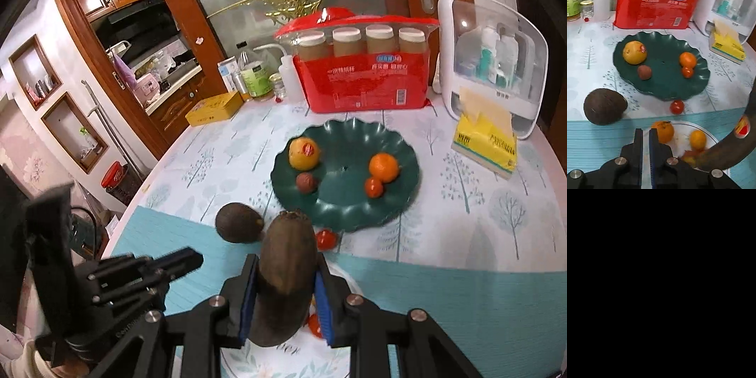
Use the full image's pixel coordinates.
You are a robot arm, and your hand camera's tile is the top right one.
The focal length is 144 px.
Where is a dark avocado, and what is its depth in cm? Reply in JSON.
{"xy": [604, 106], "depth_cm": 19.9}
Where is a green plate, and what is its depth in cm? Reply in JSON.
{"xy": [663, 88], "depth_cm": 30.1}
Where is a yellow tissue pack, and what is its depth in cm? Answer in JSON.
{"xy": [728, 44], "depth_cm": 40.3}
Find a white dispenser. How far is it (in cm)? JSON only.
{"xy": [730, 6], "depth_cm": 43.3}
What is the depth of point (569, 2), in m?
0.385
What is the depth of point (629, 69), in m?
0.315
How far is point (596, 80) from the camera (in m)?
0.299
